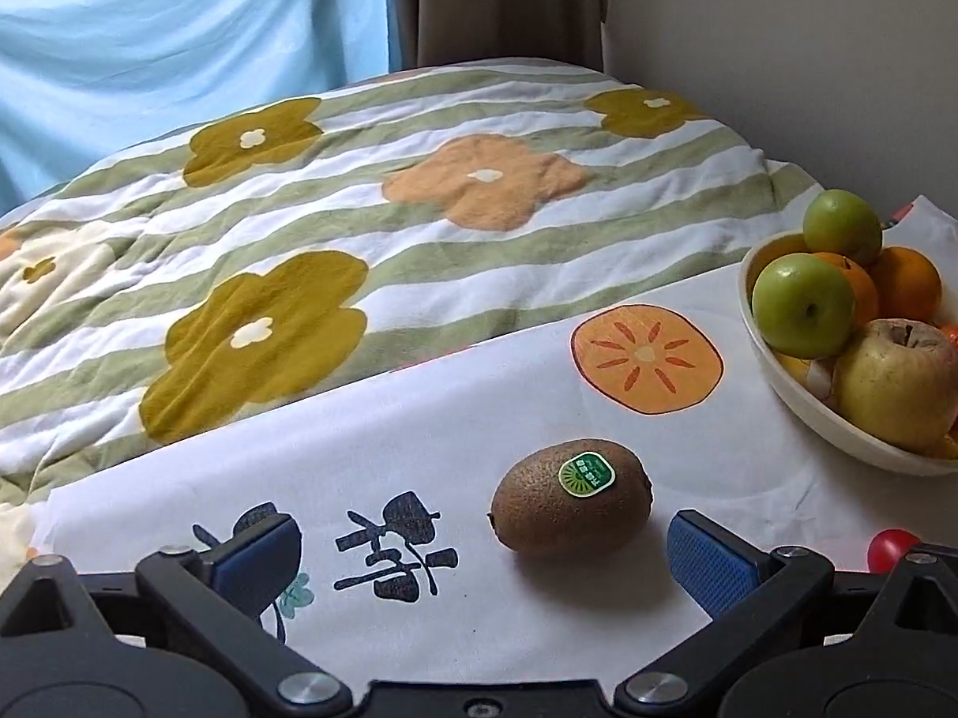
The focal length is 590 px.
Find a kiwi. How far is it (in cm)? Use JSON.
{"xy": [561, 501], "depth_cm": 21.6}
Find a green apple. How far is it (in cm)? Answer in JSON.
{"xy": [802, 298], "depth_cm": 24.3}
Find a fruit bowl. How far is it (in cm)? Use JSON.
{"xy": [859, 445], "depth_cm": 23.4}
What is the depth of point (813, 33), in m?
0.797
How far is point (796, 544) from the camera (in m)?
0.232
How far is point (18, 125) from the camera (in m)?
0.974
